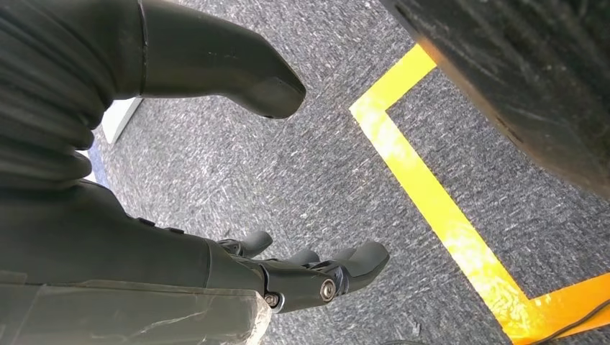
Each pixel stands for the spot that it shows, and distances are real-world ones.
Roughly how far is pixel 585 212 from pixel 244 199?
713 mm

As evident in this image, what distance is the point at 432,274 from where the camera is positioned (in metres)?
0.56

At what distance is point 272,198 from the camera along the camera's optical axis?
824 mm

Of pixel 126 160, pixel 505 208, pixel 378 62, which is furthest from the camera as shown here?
pixel 126 160

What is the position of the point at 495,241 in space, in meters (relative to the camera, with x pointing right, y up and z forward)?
(0.306, -0.113, 0.514)

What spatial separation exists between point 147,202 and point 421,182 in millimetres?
1035

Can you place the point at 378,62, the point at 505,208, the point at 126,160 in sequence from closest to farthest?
the point at 505,208 < the point at 378,62 < the point at 126,160

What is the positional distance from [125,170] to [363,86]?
44.80 inches

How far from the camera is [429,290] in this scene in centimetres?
56.6

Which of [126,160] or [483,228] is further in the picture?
[126,160]

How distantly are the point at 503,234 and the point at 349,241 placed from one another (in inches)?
11.05

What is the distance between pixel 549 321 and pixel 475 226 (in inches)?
6.34

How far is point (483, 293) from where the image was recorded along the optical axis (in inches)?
20.26

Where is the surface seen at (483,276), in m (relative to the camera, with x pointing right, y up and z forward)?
(0.290, -0.170, 0.517)

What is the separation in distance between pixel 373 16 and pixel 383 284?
0.57 meters

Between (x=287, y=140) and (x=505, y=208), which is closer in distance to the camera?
(x=505, y=208)

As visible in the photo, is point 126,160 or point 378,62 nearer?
point 378,62

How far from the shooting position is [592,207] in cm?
44.5

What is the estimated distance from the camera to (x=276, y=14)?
2.969 feet

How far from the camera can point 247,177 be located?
2.940 feet

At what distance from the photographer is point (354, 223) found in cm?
67.3

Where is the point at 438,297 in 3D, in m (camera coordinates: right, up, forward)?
(0.232, -0.218, 0.555)

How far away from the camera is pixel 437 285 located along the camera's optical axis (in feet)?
1.83
